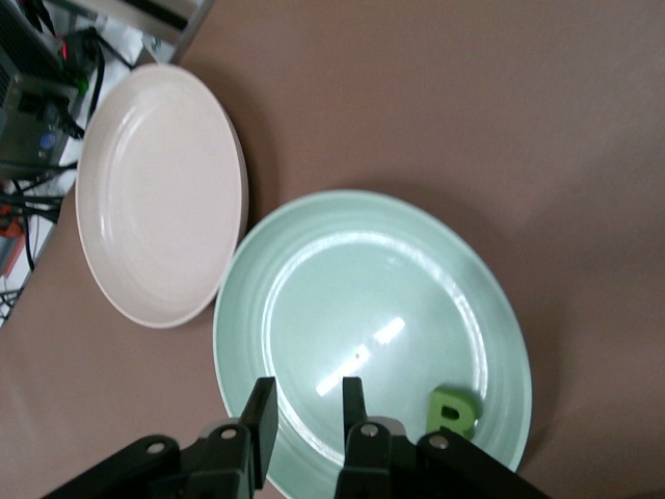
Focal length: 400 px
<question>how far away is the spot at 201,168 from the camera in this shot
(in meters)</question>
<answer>0.305</answer>
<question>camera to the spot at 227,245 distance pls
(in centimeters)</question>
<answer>29.5</answer>
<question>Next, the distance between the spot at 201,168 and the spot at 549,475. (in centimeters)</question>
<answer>29.4</answer>
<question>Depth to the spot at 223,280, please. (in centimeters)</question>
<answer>26.4</answer>
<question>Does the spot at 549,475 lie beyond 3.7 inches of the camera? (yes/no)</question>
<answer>yes</answer>
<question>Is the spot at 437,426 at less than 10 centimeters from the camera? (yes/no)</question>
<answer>no</answer>
